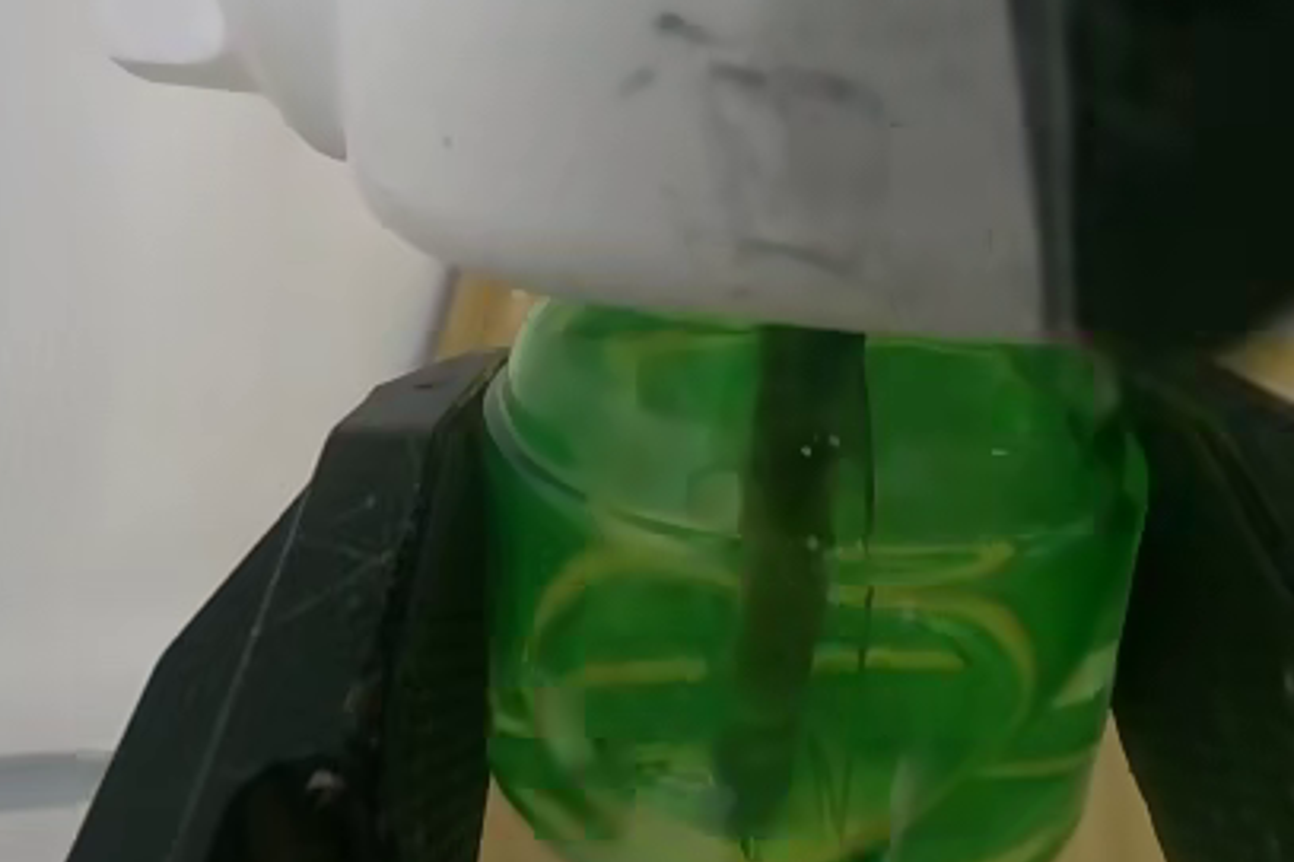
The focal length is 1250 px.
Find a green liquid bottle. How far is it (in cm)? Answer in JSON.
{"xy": [818, 599], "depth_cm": 6.9}
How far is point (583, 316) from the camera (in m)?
0.075
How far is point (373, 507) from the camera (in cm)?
7.1
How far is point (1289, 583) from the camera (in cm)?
6.4
